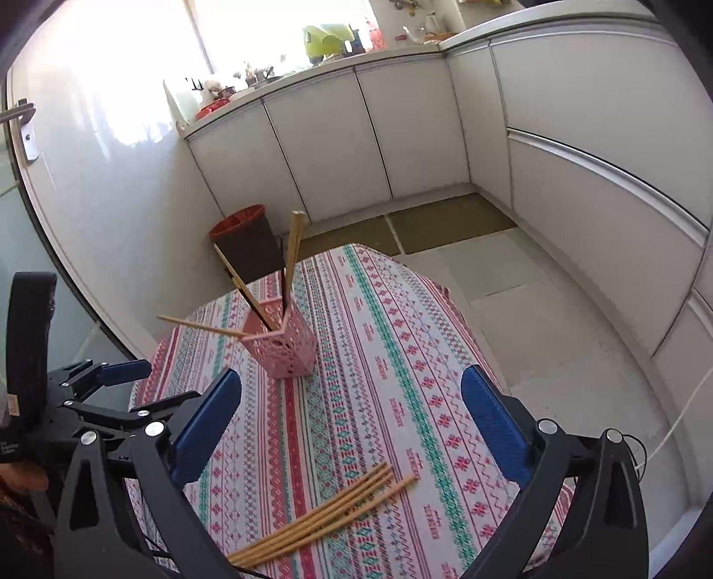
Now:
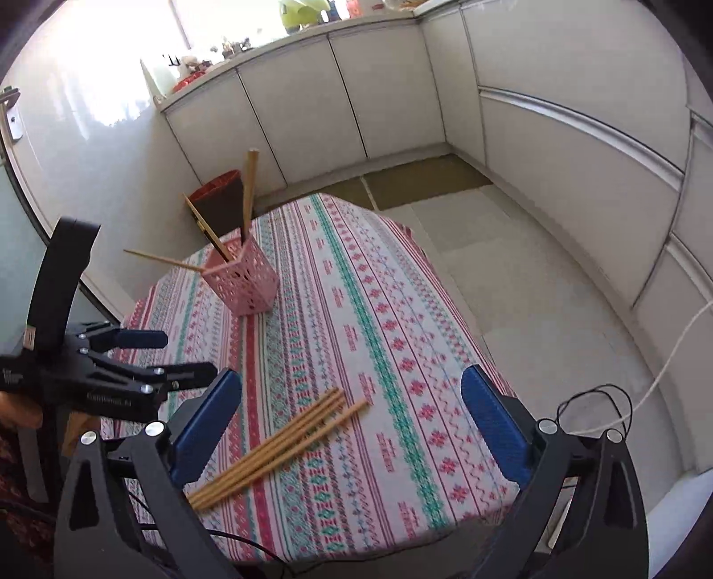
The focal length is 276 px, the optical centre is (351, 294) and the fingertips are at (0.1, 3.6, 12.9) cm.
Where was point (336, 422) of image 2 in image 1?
[385, 496]
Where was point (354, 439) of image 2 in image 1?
[402, 511]
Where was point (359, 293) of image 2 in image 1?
[404, 364]
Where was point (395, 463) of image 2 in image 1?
[440, 531]
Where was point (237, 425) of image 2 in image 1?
[281, 492]
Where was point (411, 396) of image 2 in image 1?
[456, 471]
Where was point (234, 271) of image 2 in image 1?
[276, 339]
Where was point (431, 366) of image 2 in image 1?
[475, 443]
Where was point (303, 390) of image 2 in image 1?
[350, 463]
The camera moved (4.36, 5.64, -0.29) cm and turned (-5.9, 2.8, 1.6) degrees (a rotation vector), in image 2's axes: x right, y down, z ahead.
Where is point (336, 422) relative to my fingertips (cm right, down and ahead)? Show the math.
In image 1: (385, 496)
Lens distortion: too large to triangulate
Estimated depth ~ 25.0 cm
Right of the camera ~ -1.5 cm
Down from the camera ~ 12.7 cm
Offset = (right, down, depth) - fingertips = (-1.5, 12.7, 25.0) - (0.1, 3.6, 12.9) = (-1.6, 9.1, 12.1) cm
Would closing now pinch that exact spot? no
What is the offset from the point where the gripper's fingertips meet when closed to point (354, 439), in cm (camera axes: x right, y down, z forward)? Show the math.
In image 1: (402, 511)
Lens distortion: too large to triangulate
Estimated depth ~ 23.8 cm
Right of the camera ~ 0.3 cm
Down from the camera ~ 13.9 cm
Offset = (right, down, depth) - fingertips = (0.3, 13.9, 23.8) - (0.1, 3.6, 12.9) = (0.2, 10.3, 10.9) cm
Would closing now pinch that exact spot? no
